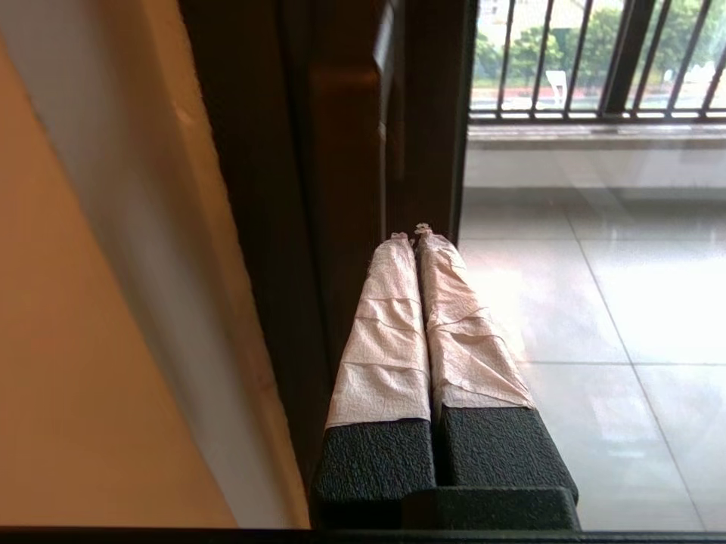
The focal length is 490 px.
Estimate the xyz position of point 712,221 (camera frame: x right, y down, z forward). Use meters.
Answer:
(1.412, -0.207, 1.951)

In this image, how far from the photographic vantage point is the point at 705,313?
156.4 centimetres

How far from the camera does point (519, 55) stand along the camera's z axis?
1849mm

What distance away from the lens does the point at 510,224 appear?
6.573 feet

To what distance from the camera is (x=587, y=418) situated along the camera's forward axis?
1.285m

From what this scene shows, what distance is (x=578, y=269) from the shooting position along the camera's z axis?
1.765 metres

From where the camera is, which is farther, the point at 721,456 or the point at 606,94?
the point at 606,94

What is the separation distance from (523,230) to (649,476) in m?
1.054

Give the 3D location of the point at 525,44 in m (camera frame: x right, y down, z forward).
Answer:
(0.607, -0.849, 1.823)

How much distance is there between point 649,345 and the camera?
1469 mm

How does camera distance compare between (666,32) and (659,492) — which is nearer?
(659,492)

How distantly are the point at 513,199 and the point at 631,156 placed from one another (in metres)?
0.465

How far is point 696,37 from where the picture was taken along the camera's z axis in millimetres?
1738

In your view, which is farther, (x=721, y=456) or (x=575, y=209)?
(x=575, y=209)

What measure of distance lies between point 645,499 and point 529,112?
1454 mm

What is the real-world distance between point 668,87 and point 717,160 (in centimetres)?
33.8

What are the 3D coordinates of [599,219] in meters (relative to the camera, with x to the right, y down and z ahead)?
(0.970, -0.217, 1.999)

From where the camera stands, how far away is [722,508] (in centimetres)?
107.9

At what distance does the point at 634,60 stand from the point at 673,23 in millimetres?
158

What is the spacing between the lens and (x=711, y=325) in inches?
59.68

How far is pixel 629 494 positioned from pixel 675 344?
0.562 metres
